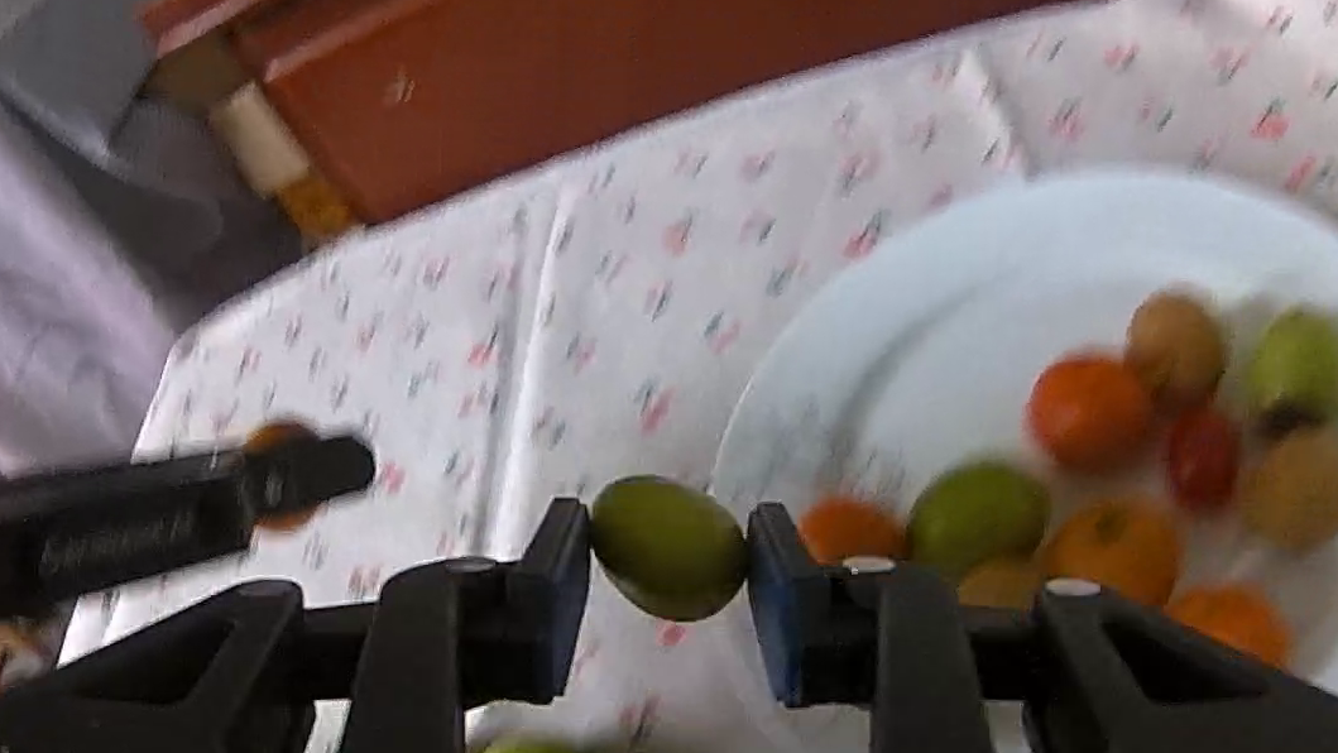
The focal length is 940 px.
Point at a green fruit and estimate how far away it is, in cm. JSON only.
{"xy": [672, 550], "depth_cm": 13.8}
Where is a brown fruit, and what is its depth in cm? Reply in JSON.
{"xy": [1296, 493], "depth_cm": 17.2}
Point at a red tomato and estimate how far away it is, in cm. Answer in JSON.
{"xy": [1205, 447], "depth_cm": 19.6}
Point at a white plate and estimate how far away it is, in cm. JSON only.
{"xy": [911, 368], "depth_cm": 27.0}
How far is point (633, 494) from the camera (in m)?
0.143
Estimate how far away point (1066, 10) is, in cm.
34.9
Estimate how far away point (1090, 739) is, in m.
0.064
